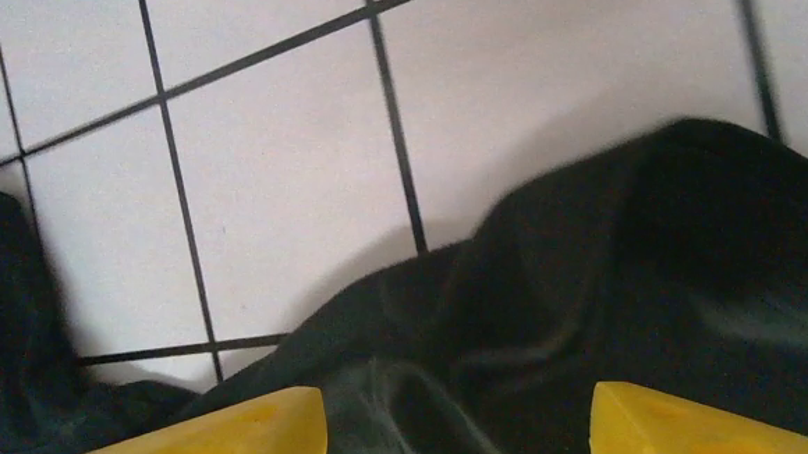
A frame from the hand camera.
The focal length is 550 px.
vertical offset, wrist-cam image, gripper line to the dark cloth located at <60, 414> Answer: down 117 mm
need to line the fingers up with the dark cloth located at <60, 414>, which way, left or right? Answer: left
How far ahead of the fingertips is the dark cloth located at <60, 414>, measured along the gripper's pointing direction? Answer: approx. 108 mm
